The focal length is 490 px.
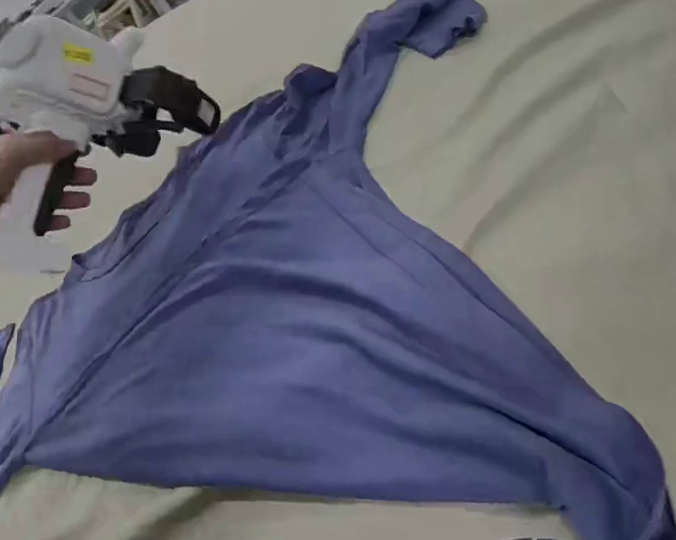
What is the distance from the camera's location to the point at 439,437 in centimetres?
23.6

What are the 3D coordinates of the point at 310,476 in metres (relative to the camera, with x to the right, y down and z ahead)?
(-0.021, 0.113, 0.262)

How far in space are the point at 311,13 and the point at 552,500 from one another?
0.757 meters

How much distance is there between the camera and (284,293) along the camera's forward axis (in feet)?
1.151

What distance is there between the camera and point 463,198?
33.0 cm

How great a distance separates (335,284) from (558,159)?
0.176m

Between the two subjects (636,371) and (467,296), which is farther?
(467,296)

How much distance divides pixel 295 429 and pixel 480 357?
0.118m

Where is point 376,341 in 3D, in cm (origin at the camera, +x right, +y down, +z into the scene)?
(2.2, 4.1, 28.3)

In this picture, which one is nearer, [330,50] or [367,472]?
[367,472]

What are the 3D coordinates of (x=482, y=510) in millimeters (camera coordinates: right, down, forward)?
(64, 118, 210)

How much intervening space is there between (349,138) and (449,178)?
118 mm

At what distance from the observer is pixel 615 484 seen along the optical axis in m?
0.176

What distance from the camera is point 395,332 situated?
284 mm

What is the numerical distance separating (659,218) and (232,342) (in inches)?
11.73

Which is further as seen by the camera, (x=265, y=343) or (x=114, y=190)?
(x=114, y=190)

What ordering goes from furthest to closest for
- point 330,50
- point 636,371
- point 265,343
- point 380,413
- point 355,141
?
point 330,50 > point 355,141 > point 265,343 > point 380,413 > point 636,371

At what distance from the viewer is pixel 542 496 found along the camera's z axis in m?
0.196

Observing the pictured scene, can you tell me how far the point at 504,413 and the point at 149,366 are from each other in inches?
11.42

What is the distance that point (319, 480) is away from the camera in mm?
258

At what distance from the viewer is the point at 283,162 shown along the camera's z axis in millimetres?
456

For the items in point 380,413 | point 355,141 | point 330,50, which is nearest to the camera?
point 380,413

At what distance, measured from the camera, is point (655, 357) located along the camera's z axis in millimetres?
204
